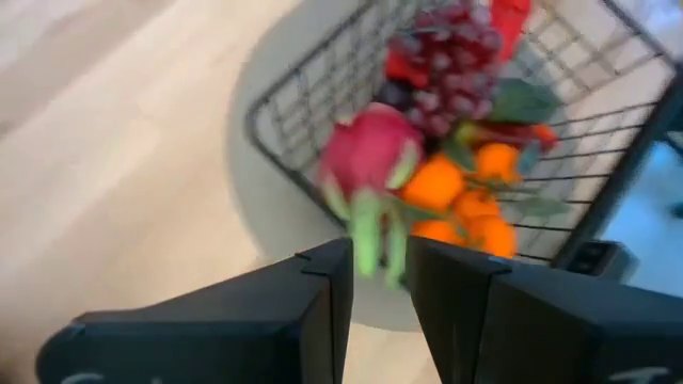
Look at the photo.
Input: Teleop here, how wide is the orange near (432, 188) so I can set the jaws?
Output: 31 mm, roughly.
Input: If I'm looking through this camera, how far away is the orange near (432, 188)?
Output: Somewhere near 234 mm.
